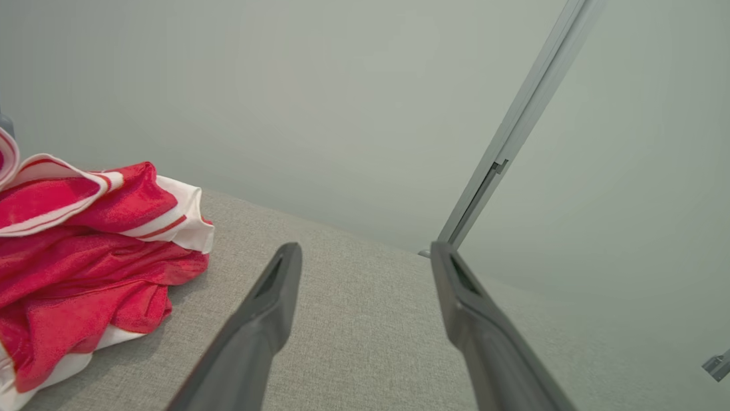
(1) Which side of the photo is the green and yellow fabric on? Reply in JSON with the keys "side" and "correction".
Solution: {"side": "left", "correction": "The fabric is red and white, not green and yellow."}
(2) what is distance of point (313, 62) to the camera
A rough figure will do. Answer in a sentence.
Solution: The camera sees point (313, 62) at a depth of 62 cm.
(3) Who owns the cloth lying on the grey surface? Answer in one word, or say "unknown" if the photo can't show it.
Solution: Unknown
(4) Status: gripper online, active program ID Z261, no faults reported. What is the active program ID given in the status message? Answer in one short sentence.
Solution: The active program ID is Z261.
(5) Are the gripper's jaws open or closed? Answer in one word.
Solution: Open
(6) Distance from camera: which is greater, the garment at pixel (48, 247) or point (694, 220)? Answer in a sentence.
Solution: Of the garment at pixel (48, 247) and point (694, 220), the camera is farther from point (694, 220).
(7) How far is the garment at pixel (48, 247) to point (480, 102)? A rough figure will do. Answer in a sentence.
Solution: In the real scene, the garment at pixel (48, 247) and point (480, 102) are separated by 66 cm, point to point.
